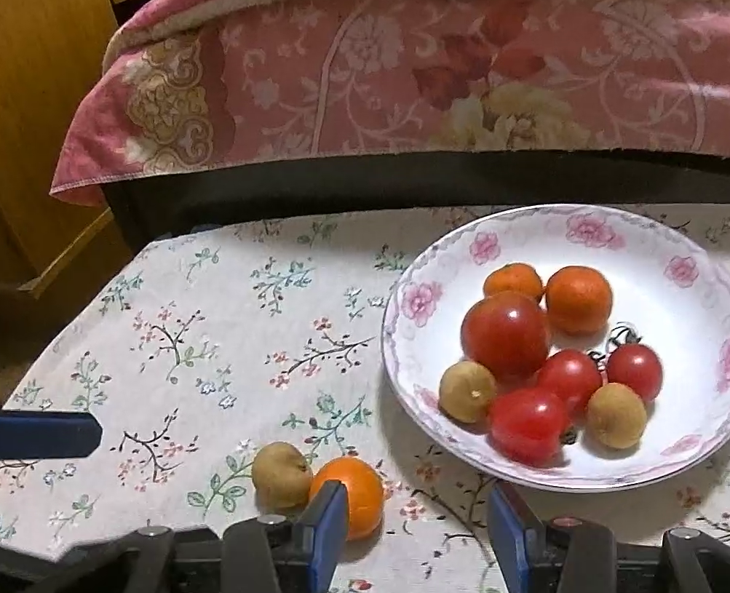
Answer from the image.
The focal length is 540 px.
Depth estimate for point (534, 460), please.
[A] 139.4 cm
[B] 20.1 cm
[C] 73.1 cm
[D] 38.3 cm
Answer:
[B] 20.1 cm
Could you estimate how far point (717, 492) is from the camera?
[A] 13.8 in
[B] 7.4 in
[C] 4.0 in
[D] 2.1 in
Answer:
[B] 7.4 in
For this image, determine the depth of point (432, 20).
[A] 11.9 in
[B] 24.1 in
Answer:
[A] 11.9 in
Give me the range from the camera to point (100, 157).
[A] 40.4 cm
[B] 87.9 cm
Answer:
[A] 40.4 cm
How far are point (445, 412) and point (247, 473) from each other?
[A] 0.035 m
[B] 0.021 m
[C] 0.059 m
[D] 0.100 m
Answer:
[D] 0.100 m
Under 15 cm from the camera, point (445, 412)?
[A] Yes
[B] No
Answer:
[B] No
